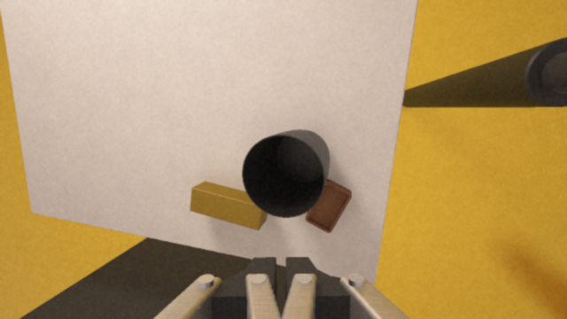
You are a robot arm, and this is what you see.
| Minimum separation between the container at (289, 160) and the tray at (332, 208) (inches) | 0.4 |
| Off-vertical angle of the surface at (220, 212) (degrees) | 90 |
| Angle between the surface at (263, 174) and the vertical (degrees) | 2 |
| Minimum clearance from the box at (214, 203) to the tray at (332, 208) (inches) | 3.0 |
